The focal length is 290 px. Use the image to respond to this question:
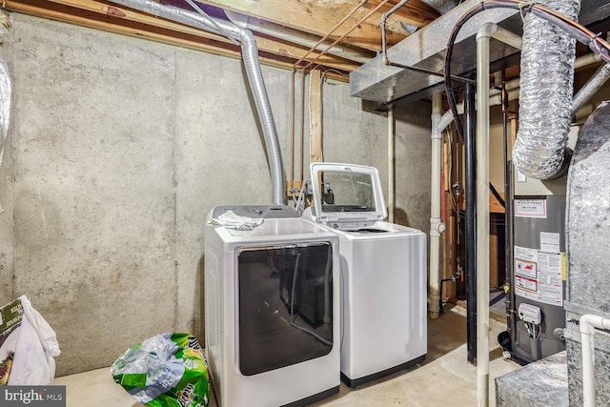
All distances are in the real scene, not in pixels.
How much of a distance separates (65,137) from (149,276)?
3.67ft

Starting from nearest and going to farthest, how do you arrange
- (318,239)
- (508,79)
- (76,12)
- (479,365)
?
(479,365), (318,239), (76,12), (508,79)

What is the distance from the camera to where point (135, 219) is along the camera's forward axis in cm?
218

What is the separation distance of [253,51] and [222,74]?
0.38m

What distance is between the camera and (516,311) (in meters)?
2.03

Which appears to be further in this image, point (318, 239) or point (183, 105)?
point (183, 105)

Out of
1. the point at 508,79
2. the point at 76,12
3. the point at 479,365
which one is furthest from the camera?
the point at 508,79

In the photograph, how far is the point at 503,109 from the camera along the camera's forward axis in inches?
95.5

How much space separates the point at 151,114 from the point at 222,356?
1.77 metres

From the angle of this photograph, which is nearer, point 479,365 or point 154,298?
point 479,365

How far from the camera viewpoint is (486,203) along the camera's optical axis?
1.31m

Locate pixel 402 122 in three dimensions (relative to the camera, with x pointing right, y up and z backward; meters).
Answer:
(1.10, 0.91, -3.30)

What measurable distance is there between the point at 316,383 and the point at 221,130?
197 cm

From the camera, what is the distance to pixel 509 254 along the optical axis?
2090mm

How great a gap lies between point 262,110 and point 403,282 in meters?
1.66

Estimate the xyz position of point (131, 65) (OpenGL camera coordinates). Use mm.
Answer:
(-1280, 1017, -2164)

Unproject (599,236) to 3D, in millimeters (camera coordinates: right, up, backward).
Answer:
(914, -104, -914)

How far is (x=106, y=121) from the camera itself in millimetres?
2098

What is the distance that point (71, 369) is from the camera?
2018 millimetres

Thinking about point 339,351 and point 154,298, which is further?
point 154,298

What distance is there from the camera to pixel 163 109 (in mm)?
2258

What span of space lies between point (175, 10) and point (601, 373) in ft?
8.90

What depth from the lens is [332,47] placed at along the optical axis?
232 centimetres
